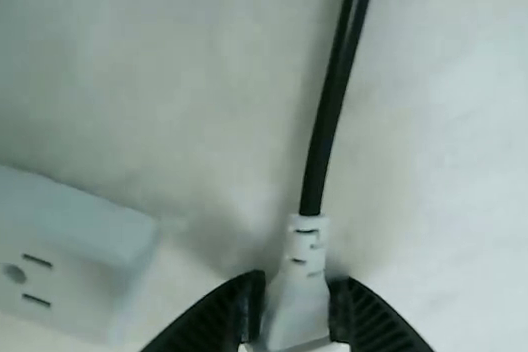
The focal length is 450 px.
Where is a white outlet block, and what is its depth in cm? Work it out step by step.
Location: (66, 254)
Edges: (29, 319), (72, 189)
Size in the image = sqrt((72 - 29)**2 + (319 - 189)**2) = 137 px
Physical size ~ 3.0 cm
Depth = focal length * physical size / size in the image = 450 * 3.0 / 137 = 9.9 cm
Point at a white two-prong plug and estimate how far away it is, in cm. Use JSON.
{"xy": [295, 331], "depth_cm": 11.6}
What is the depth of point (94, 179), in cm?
10.6
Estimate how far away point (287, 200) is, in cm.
10.6
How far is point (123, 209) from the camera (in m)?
0.105
